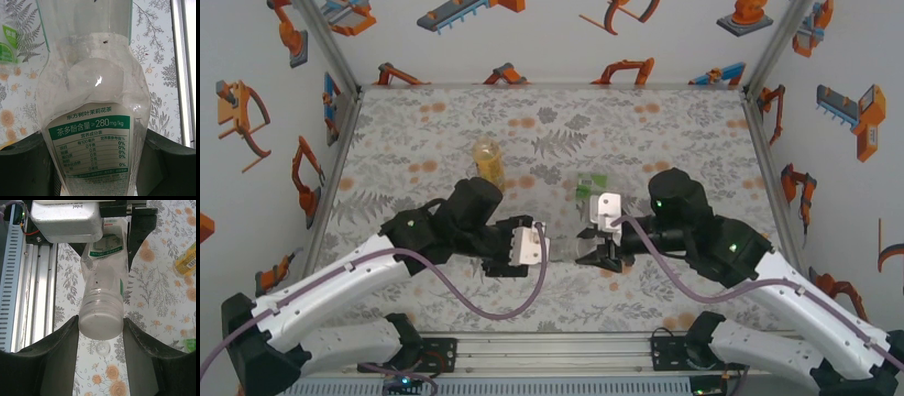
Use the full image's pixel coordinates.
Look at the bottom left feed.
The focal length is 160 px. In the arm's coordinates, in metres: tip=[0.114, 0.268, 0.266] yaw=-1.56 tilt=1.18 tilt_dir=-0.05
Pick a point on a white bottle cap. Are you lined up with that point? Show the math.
White bottle cap: pixel (101, 322)
Going straight down, the gripper lands at: (101, 320)
Gap right in the picture ≈ -0.002 m
Gap up in the picture ≈ -0.005 m
Picture right, in the arm's axes = (cos(yaw), sin(yaw)) = (cos(-1.56), sin(-1.56)) = (0.011, -1.000)
Picture up, in the arm's axes = (-sin(yaw), cos(yaw)) = (1.000, 0.011)
Move = gap right · picture right + gap up · picture up = -0.002 · (0.011, -1.000) + (-0.005) · (1.000, 0.011) = (-0.005, 0.002) m
Target = tip + move = (0.114, 0.268) + (-0.005, 0.002) = (0.109, 0.270) m
Length of the move = √((-0.005)² + 0.002²) = 0.005 m
Lined up (within 0.02 m)? 0.005 < 0.02, so yes
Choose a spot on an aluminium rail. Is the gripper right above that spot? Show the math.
Aluminium rail: pixel (31, 304)
Going straight down, the gripper lands at: (101, 320)
Gap right in the picture ≈ -0.136 m
Gap up in the picture ≈ 0.080 m
Picture right, in the arm's axes = (cos(yaw), sin(yaw)) = (cos(-1.56), sin(-1.56)) = (0.011, -1.000)
Picture up, in the arm's axes = (-sin(yaw), cos(yaw)) = (1.000, 0.011)
Move = gap right · picture right + gap up · picture up = -0.136 · (0.011, -1.000) + 0.080 · (1.000, 0.011) = (0.079, 0.137) m
Target = tip + move = (0.114, 0.268) + (0.079, 0.137) = (0.193, 0.405) m
Length of the move = √(0.079² + 0.137²) = 0.158 m
Lined up (within 0.02 m)? 0.158 ≥ 0.02, so no
